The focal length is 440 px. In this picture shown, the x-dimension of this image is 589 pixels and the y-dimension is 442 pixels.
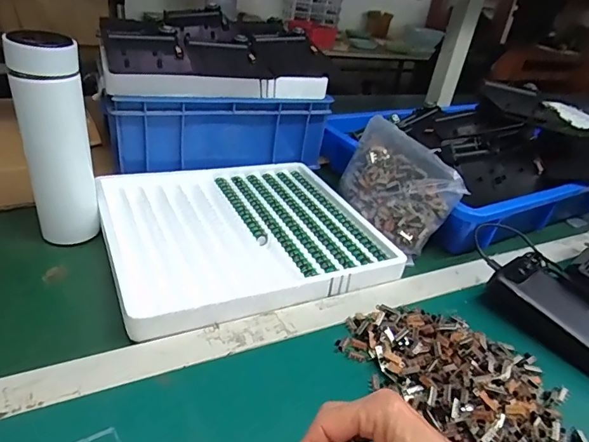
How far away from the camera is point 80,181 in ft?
1.652

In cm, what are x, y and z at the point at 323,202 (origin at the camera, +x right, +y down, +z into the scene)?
(4.2, -2.7, 64.3)

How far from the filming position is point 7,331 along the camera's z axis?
416 mm

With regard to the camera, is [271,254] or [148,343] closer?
[148,343]

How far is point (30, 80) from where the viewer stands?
43.3 centimetres

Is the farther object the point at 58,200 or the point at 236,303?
the point at 58,200

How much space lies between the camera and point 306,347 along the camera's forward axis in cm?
42.0

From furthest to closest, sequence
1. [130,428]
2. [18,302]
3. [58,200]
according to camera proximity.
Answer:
[58,200]
[18,302]
[130,428]

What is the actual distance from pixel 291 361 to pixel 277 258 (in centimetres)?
14.2

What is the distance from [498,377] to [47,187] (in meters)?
0.489

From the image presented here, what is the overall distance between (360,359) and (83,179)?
0.363 m

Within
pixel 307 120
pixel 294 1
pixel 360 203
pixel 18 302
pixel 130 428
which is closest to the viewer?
pixel 130 428

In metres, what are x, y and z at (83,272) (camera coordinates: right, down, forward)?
(-0.228, 0.055, 0.478)

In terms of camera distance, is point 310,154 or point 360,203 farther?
point 310,154

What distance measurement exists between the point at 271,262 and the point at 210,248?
0.077m

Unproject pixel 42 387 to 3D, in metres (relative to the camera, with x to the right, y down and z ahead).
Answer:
(-0.198, 0.131, 0.347)

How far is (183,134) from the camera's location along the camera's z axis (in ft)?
2.102

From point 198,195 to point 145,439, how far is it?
35.2cm

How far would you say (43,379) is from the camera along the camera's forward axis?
354 millimetres

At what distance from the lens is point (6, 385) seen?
346mm

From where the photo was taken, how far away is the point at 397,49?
2.449 meters

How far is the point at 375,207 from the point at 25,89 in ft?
1.392

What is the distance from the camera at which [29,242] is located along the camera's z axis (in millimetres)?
513
